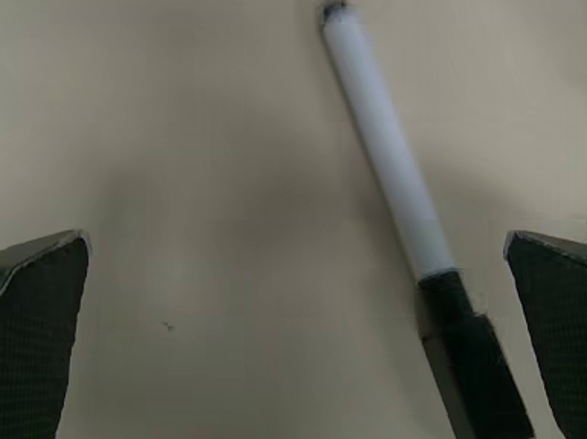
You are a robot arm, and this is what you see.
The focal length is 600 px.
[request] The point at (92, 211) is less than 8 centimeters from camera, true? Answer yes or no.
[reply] No.
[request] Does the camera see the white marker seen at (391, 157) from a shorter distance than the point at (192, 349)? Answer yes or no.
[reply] No.
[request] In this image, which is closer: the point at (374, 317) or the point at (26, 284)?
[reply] The point at (26, 284).
